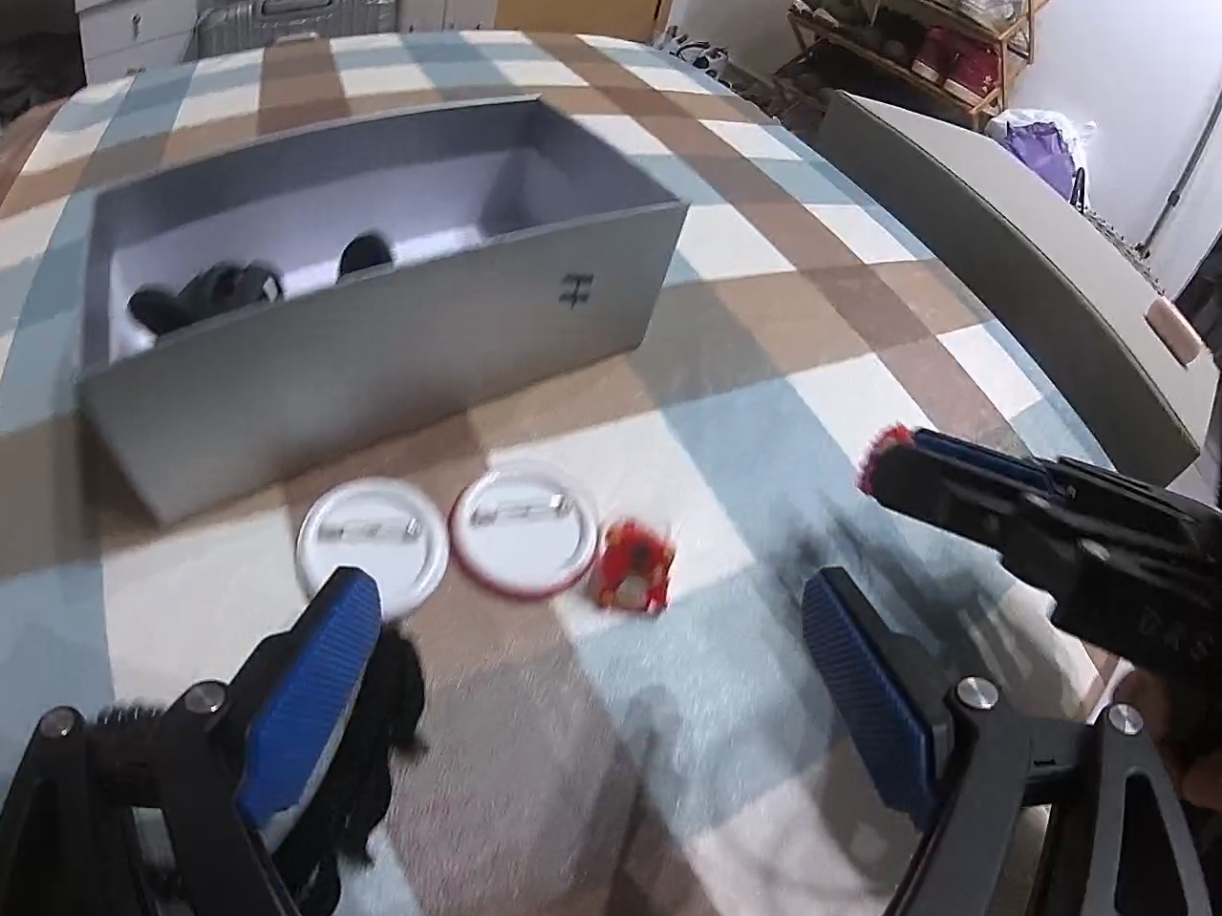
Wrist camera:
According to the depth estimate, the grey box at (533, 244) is 15.2 cm from the camera.
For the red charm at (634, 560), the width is 1.8 cm.
